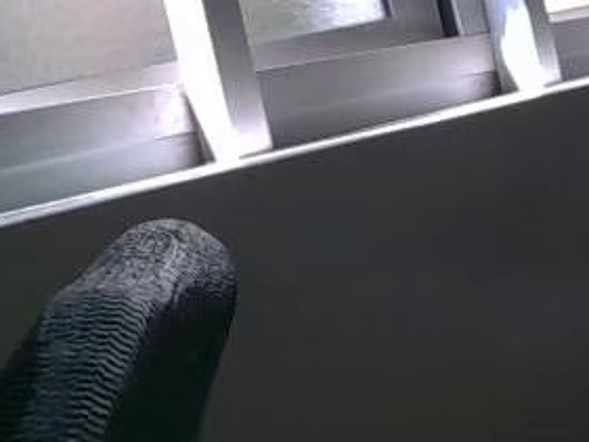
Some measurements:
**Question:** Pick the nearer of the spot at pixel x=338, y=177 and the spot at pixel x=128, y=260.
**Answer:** The spot at pixel x=128, y=260.

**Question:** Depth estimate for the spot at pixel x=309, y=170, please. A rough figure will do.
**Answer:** ~0.28 meters.

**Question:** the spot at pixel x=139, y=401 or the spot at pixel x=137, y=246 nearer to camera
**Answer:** The spot at pixel x=139, y=401.

